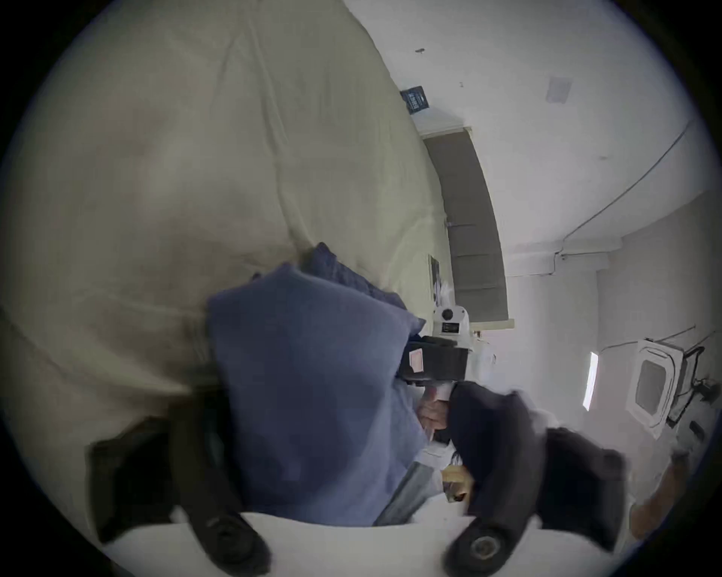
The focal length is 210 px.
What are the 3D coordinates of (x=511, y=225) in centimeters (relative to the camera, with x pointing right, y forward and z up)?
(192.8, 223.3, 82.3)

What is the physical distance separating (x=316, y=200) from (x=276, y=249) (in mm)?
51

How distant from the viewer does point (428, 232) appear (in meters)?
0.629

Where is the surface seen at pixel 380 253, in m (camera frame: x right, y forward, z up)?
(0.022, 0.237, 0.041)

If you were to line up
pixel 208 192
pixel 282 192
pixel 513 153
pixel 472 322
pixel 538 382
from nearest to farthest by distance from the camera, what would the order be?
pixel 208 192
pixel 282 192
pixel 472 322
pixel 513 153
pixel 538 382

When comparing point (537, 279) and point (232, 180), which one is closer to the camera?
point (232, 180)

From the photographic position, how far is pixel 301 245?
0.118 meters

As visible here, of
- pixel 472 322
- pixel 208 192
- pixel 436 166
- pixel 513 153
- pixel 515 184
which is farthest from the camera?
pixel 515 184

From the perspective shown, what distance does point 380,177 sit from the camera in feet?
0.851

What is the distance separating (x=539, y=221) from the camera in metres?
2.054

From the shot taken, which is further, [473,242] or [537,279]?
[537,279]

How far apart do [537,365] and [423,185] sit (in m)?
2.952

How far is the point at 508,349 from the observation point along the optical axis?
2.300 meters

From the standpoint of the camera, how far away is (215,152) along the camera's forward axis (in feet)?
0.211

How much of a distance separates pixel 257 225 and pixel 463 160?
1.282 metres

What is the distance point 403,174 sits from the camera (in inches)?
15.39

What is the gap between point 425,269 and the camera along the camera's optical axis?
20.60 inches

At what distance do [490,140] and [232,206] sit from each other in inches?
67.85

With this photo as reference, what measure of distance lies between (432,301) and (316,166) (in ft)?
1.772

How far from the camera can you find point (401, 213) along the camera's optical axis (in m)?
0.343

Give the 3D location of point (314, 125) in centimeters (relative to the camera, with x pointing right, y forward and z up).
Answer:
(-3.5, 12.8, 12.4)

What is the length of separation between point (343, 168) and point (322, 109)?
0.059 meters

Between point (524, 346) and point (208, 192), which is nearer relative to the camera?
point (208, 192)
